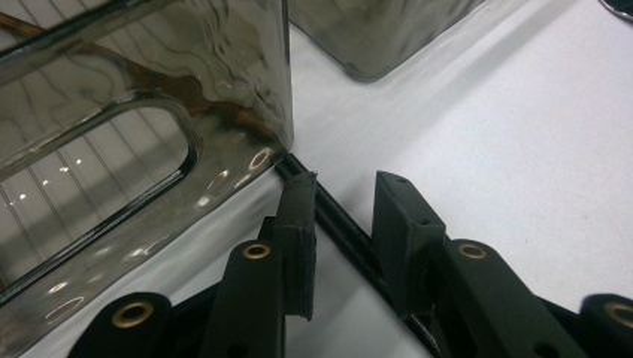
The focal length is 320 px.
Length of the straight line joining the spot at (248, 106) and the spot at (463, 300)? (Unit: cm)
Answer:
6.4 cm
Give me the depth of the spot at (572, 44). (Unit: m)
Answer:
0.147 m
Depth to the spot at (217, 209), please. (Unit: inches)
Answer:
4.5 in
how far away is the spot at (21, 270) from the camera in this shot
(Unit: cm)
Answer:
10.3 cm
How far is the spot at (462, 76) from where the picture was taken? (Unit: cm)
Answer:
13.8 cm
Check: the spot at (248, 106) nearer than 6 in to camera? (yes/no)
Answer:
yes
